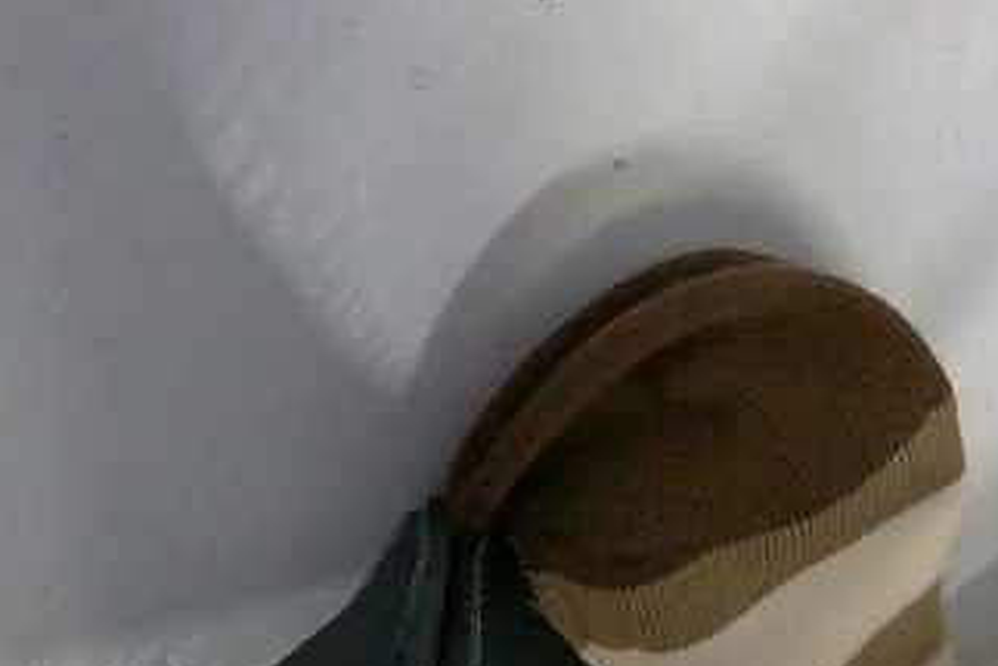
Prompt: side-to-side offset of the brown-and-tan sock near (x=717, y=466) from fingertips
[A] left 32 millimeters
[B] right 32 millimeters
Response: B

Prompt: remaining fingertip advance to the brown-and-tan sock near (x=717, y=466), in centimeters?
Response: 1.1 centimeters

